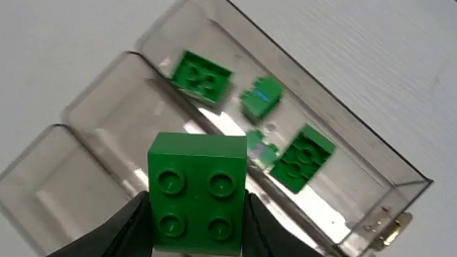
Q1. gripper aperture needed for the green brick in centimetres? No need to be exact. Number only.
A1. 3

Q2. the depth at the green brick in centimetres? No need to be exact. Number only.
A2. 13

